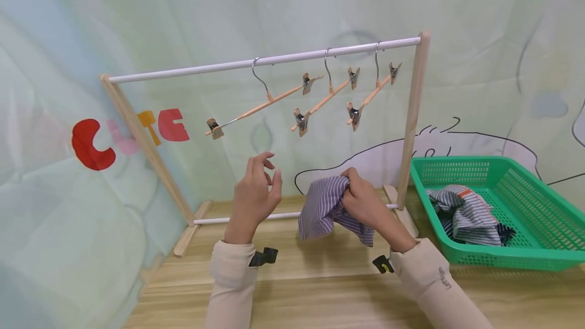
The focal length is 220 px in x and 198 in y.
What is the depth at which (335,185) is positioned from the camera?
42.4cm

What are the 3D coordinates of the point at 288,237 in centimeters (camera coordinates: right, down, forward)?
(-3.4, 21.2, 58.5)

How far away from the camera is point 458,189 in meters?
0.469

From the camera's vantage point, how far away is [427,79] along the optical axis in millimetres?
545

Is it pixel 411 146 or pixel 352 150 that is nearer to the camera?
pixel 411 146

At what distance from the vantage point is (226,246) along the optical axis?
0.340m

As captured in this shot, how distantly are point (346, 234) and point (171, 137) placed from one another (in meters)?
0.543

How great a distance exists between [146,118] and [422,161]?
743 mm

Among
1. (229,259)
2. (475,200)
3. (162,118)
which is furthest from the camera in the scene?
(162,118)

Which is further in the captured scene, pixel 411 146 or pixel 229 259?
pixel 411 146

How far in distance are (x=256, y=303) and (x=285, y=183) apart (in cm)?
36.2

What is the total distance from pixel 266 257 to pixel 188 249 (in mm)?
311

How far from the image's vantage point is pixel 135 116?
47.1cm

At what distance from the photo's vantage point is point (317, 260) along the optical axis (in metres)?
0.512

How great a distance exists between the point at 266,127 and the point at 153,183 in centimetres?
31.1

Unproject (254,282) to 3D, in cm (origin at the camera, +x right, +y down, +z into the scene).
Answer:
(-7.4, 20.3, 34.7)

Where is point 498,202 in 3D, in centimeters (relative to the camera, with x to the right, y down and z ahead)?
(52.1, 11.3, 59.2)

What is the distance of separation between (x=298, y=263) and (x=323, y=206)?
0.192 metres

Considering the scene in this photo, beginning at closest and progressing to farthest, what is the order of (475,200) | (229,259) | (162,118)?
1. (229,259)
2. (475,200)
3. (162,118)

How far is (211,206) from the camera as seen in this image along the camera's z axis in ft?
2.371

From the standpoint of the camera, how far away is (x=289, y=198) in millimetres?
737

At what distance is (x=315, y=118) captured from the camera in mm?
597

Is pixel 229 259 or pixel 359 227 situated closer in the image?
pixel 229 259
